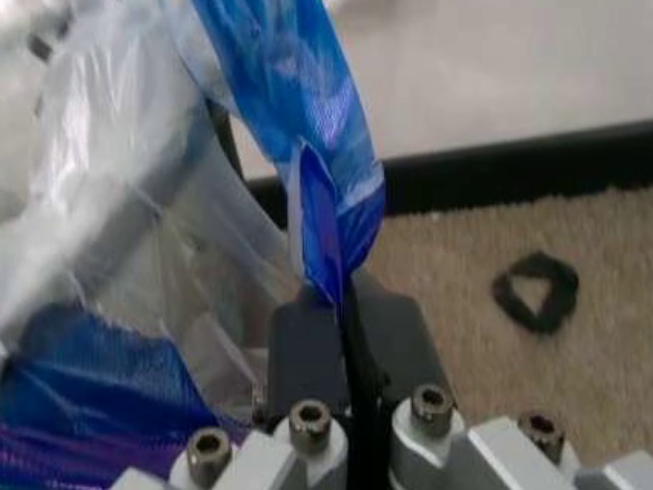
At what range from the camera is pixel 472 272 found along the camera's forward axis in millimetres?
451

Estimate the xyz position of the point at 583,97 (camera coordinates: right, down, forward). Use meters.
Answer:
(0.210, -0.090, 0.435)

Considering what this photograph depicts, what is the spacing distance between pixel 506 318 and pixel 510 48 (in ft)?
0.538

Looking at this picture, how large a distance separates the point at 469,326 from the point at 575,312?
3.09 inches

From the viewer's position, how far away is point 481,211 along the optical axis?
49.1cm

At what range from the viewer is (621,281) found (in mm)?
410

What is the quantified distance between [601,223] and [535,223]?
5.1 cm

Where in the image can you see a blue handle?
(286, 92)

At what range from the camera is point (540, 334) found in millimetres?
398

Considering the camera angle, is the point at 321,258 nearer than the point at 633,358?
Yes

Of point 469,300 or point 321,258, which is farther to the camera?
point 469,300

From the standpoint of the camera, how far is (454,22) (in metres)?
0.420

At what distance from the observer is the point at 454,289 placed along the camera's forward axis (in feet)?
1.462

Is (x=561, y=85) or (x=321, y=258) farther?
(x=561, y=85)

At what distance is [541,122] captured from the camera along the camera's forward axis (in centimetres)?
45.1

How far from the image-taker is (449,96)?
0.451 m

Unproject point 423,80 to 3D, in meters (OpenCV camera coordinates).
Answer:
(0.082, -0.106, 0.447)

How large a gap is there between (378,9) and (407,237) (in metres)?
0.162
